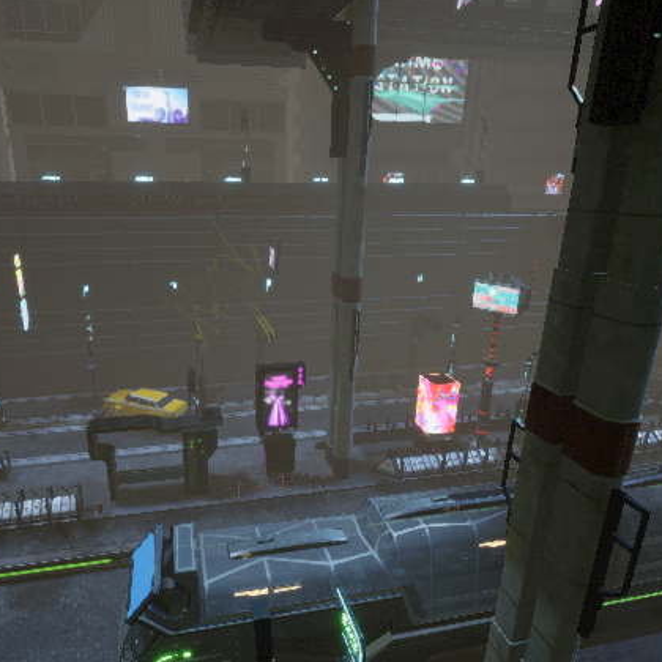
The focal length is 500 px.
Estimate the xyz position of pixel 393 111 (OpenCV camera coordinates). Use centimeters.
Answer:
(517, -1908, 4543)

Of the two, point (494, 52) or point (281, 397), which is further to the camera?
point (494, 52)

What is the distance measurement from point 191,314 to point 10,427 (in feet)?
43.5

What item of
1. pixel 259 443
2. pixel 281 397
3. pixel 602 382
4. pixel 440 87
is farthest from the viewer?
pixel 440 87

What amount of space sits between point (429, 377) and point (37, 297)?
82.2ft

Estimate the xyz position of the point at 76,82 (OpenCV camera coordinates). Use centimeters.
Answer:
(-2152, -2084, 4107)

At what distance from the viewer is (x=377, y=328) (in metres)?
39.2

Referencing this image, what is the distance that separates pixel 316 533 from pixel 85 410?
2274 cm

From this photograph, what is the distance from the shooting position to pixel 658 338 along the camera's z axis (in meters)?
9.18

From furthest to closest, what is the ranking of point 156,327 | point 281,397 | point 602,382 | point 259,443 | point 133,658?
point 156,327
point 259,443
point 281,397
point 133,658
point 602,382

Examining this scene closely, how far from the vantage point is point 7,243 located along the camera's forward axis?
29.6 meters

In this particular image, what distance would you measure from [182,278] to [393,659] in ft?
85.4

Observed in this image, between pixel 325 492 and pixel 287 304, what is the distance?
15.7 m

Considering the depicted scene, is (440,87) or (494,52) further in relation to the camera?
(440,87)

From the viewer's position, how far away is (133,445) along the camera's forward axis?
27258 mm

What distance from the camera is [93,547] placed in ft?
65.1

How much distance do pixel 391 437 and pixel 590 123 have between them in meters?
22.2

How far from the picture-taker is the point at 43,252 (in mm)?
30395

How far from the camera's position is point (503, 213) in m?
40.1

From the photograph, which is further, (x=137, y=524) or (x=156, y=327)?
(x=156, y=327)

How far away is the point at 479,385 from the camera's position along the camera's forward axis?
38.5 m

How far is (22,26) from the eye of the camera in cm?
3943

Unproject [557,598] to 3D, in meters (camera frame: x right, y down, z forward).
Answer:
(4.65, 5.59, 10.90)
